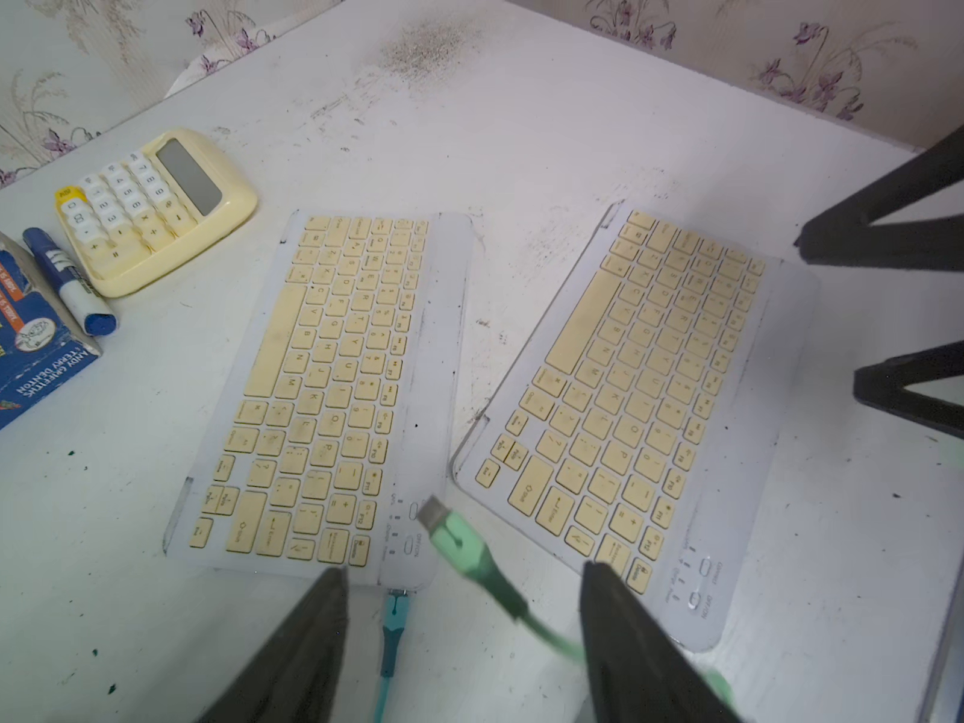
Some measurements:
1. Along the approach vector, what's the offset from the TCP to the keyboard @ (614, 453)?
The approach depth from the fingertips to the keyboard @ (614, 453) is about 11.8 centimetres.
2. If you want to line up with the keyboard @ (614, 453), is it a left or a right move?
To center on the keyboard @ (614, 453), the arm must translate right.
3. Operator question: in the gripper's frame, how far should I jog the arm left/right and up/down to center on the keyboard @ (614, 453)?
In the gripper frame, pointing the fingers straight at the keyboard @ (614, 453) calls for a shift of 8.2 centimetres to the right and 6.0 centimetres down.
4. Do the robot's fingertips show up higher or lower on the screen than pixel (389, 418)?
The robot's fingertips are lower in the image.
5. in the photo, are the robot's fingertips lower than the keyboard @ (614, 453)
Yes.
